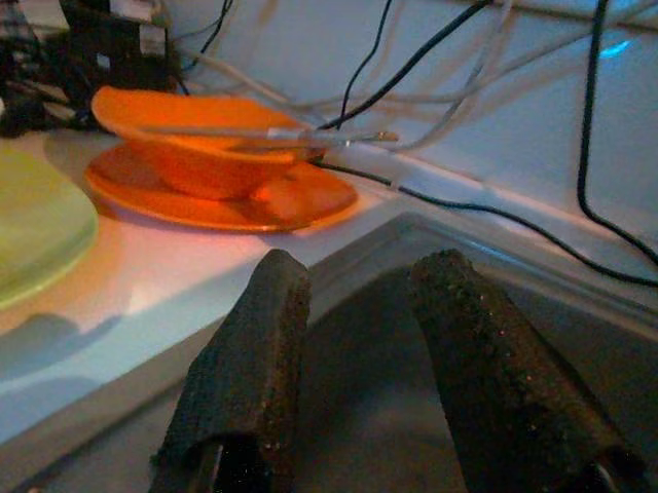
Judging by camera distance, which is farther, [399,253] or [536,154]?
[536,154]

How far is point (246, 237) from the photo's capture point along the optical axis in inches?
11.91

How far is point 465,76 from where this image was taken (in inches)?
15.41

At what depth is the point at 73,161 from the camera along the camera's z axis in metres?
0.354

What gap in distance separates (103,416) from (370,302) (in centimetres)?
17.9

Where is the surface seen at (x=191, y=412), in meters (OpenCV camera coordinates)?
(-0.020, 0.025, 0.060)

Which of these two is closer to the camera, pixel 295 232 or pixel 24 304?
pixel 24 304

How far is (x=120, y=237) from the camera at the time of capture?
0.868 ft

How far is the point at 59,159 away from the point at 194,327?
24.5 cm

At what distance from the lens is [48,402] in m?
0.156

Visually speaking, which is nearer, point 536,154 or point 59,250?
point 59,250

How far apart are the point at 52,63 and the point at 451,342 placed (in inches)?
22.06

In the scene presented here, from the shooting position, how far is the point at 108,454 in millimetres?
142

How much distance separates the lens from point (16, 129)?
1.247ft

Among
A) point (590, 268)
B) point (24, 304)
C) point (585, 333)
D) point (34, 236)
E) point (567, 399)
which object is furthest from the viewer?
point (590, 268)

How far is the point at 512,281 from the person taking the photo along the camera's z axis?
1.083 feet

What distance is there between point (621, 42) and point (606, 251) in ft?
0.552

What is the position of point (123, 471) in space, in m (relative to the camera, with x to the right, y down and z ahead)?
(-0.069, 0.077, 0.139)

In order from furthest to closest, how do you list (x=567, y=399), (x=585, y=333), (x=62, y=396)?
(x=585, y=333) → (x=62, y=396) → (x=567, y=399)

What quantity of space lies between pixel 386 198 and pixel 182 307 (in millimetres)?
262

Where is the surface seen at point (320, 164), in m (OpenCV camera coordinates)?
(-0.009, -0.090, 0.483)

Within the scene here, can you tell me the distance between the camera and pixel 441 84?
40.6 centimetres

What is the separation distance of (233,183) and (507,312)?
271mm
